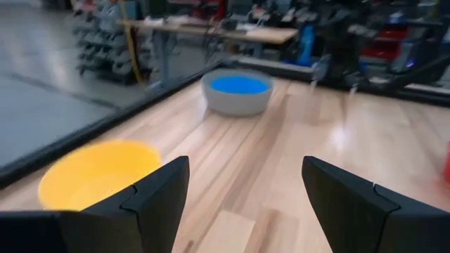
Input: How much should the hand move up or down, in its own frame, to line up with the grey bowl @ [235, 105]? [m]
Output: The TCP, moving up or down in the tool frame to center on the grey bowl @ [235, 105], needs to go 0.06 meters down.
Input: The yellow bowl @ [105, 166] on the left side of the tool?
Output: yes
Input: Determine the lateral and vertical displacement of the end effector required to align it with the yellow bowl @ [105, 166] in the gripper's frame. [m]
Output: Move the gripper 0.17 meters left and 0.09 meters down.
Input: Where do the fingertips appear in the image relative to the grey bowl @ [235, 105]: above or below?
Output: The fingertips appear below the grey bowl @ [235, 105] in the image.
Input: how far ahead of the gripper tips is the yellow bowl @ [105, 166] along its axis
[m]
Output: About 0.17 meters.
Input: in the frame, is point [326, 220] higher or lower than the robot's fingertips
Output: Point [326, 220] is lower in the frame.
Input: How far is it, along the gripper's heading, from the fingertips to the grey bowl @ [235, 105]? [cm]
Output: Something like 34 centimeters.
